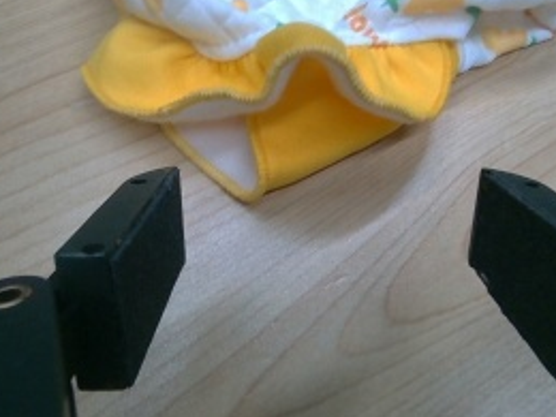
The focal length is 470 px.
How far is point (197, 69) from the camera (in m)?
0.149
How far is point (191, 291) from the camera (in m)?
0.123
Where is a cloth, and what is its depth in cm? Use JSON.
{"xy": [304, 26], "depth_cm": 11.8}
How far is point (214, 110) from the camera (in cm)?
12.9
